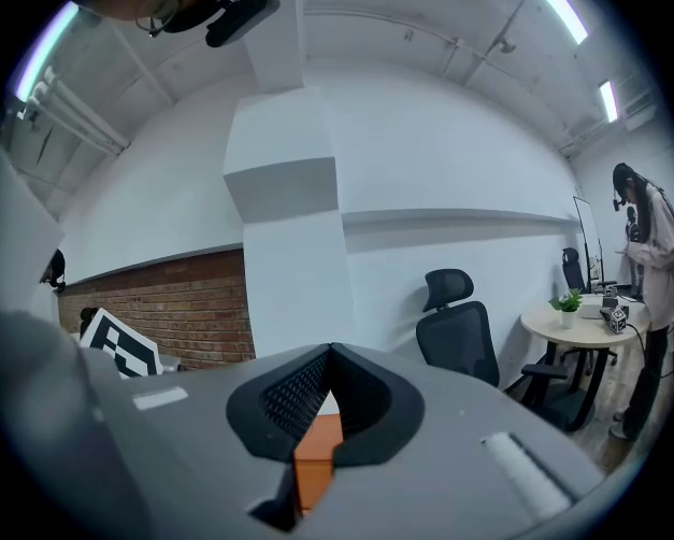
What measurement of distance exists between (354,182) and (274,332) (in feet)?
2.339

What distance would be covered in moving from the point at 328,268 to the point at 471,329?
0.766m

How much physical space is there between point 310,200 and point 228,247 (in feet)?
1.491

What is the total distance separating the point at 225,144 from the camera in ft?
2.233

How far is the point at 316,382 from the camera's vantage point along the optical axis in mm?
87

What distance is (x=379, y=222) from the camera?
2.671ft

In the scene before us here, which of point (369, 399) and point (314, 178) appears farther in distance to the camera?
point (314, 178)

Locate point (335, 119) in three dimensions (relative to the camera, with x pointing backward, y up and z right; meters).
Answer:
(-0.696, 0.823, -0.002)

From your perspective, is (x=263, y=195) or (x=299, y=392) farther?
(x=263, y=195)

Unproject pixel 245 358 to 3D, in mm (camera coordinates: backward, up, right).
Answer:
(-749, -483, -489)

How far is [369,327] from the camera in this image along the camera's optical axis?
78.4 centimetres

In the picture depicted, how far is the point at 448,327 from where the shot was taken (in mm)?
645

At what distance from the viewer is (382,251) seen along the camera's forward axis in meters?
0.810

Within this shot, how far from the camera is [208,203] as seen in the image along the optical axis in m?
0.653

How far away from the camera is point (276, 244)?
1.984ft

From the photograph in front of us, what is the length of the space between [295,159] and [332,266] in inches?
15.79
